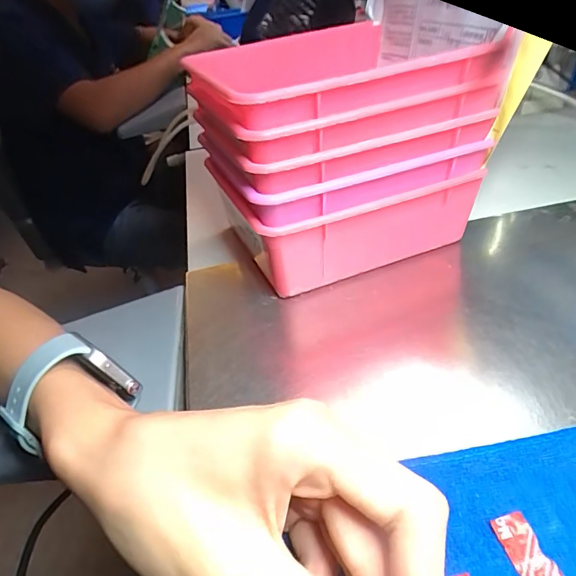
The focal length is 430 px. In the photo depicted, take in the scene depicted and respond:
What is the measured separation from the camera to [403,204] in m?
0.283

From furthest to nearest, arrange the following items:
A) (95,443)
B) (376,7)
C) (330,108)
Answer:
1. (376,7)
2. (330,108)
3. (95,443)

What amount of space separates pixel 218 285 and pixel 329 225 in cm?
10.1

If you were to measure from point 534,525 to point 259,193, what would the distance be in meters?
0.207

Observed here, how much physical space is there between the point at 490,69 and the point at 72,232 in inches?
44.08

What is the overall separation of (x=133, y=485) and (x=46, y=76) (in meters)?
1.003

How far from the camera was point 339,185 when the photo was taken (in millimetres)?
257

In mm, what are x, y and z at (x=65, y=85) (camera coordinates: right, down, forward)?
(-455, -414, 882)

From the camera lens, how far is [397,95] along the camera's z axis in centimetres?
23.3

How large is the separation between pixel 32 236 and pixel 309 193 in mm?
1116

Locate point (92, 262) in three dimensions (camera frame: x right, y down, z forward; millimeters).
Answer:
(-516, -66, 1139)

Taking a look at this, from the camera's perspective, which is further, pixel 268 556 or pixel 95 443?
pixel 95 443

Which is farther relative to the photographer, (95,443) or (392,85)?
(392,85)

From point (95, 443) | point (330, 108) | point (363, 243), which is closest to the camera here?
point (95, 443)

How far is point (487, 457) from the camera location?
198mm

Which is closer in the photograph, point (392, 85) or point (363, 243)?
point (392, 85)

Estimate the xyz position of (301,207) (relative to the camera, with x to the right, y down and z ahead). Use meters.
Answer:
(0.008, -0.049, 0.259)

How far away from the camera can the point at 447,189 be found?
0.285m

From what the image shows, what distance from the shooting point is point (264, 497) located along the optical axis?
14.1cm

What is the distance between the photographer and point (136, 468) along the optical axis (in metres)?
0.151

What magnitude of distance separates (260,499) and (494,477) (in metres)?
0.114

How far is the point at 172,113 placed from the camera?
0.794 m

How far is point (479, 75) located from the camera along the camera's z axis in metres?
0.249
